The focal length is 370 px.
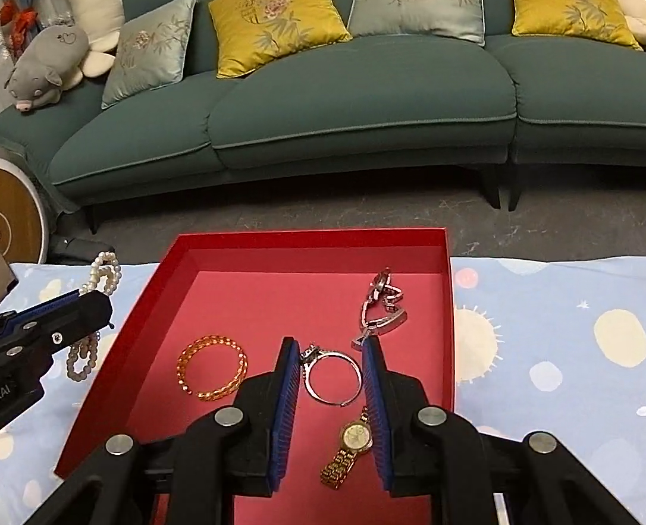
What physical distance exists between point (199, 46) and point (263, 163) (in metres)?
0.68

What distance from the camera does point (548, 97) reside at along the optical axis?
1.958 feet

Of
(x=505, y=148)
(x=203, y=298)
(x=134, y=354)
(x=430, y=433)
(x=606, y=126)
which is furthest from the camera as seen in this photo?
(x=505, y=148)

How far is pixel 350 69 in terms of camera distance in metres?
0.77

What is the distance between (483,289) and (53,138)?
139.5cm

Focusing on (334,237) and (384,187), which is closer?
(334,237)

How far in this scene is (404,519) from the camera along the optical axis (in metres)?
0.17

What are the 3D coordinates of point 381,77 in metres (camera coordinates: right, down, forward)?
(0.126, -0.402, 0.718)

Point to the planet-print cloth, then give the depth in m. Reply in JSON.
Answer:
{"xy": [627, 371], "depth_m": 0.185}

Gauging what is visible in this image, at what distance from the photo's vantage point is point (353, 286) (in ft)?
0.99

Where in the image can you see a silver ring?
[334, 377]

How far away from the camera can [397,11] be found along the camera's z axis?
0.87m

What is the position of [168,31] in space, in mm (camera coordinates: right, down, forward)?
(-549, -806, 1019)

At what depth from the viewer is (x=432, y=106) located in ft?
2.19

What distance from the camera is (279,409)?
0.286 feet

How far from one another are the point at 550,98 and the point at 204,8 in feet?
3.89

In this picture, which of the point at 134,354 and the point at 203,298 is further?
the point at 203,298

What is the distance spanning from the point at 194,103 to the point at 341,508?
0.96m

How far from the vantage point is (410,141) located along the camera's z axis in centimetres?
72.4
